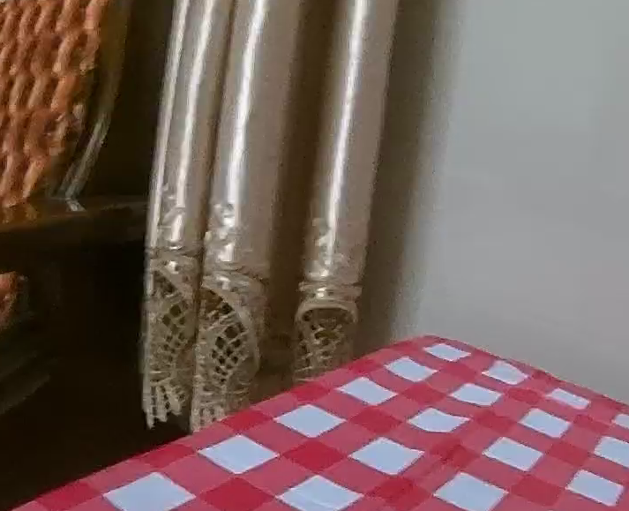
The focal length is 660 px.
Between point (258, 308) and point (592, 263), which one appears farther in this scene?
point (258, 308)

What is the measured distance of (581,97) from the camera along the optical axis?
20.63 inches

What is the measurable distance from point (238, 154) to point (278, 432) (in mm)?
268

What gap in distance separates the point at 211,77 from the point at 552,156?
301 millimetres

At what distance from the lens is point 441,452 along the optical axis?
35.8 centimetres

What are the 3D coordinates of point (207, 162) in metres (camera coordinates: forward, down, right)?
(0.572, -0.083, -0.093)

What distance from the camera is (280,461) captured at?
0.331 m

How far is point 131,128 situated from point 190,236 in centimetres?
17.2

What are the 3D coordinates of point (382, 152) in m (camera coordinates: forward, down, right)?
(0.647, -0.103, 0.065)

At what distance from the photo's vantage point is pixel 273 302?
0.604 meters

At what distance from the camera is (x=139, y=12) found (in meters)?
0.650

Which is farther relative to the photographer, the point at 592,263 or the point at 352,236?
the point at 352,236

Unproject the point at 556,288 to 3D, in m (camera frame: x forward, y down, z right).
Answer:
(0.550, 0.024, 0.210)

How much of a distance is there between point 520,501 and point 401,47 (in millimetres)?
455

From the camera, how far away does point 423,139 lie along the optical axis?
619mm

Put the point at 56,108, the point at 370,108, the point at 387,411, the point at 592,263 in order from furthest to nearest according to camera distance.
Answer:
the point at 56,108 > the point at 370,108 > the point at 592,263 > the point at 387,411

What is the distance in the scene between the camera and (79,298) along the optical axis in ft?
2.137

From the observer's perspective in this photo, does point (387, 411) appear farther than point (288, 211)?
No

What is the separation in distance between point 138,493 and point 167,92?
0.412 m

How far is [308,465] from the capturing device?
32.9 centimetres

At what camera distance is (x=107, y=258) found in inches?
25.40

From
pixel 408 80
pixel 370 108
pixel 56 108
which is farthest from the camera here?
pixel 56 108

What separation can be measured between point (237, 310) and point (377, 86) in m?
0.231
